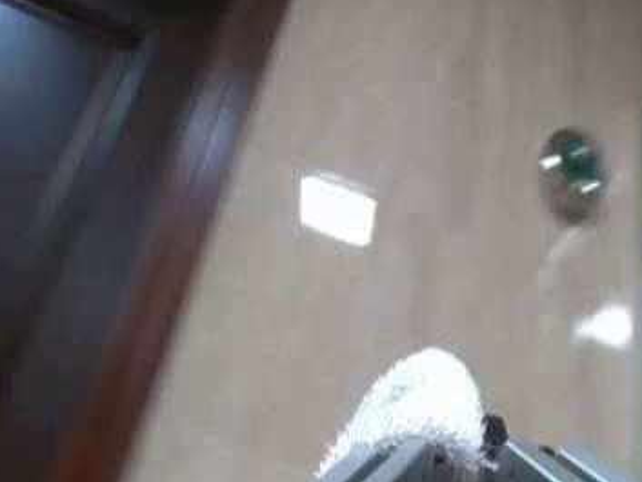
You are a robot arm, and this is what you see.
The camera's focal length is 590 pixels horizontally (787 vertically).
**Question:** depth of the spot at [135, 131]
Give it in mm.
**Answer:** 824 millimetres

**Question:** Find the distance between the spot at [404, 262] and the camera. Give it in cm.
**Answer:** 65.7 centimetres

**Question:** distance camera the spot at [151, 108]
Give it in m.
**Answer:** 0.838 metres

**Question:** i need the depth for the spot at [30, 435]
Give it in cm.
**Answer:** 66.6 centimetres

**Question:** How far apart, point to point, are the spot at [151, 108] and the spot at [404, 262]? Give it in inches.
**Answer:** 15.5 inches

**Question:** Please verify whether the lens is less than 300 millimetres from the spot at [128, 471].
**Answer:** no

